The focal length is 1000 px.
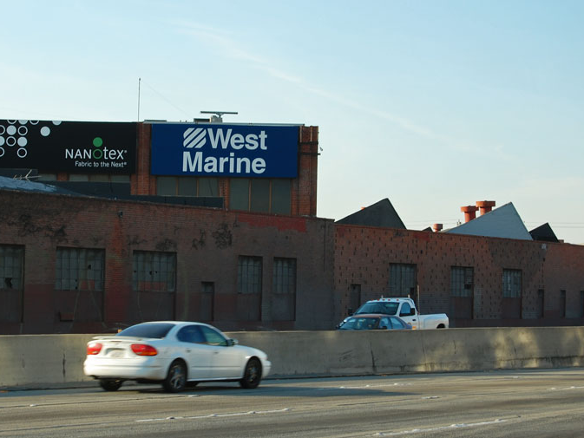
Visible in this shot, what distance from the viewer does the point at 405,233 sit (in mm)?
52124

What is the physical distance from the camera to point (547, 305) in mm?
61596

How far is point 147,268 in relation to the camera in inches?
1560

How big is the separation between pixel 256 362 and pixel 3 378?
5.11m

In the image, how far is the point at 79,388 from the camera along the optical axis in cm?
2038

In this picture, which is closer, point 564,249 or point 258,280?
point 258,280

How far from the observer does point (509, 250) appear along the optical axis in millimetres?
58880

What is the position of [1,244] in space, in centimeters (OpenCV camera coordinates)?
(-1005, 87, 3462)

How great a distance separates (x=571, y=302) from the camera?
64.1 metres

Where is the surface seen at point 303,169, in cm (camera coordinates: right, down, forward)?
(72, -318, 6457)

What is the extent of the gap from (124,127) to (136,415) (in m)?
50.9

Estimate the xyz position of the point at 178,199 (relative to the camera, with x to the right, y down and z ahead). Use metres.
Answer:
(-5.64, -0.95, 49.73)

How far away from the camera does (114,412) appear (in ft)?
49.2

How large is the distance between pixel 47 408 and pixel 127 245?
75.7 ft

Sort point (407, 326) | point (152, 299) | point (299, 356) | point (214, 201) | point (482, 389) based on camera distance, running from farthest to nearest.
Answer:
point (214, 201) > point (152, 299) > point (407, 326) > point (299, 356) > point (482, 389)

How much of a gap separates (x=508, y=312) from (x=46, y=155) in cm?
3019

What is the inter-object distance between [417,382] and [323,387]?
10.8 feet

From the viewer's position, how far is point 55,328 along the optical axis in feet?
118

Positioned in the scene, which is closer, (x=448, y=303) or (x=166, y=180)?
(x=448, y=303)

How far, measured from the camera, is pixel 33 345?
20.5m

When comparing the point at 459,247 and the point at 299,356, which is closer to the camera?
the point at 299,356

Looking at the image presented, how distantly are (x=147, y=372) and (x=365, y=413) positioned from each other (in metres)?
4.78

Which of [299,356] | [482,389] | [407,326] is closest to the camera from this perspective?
[482,389]
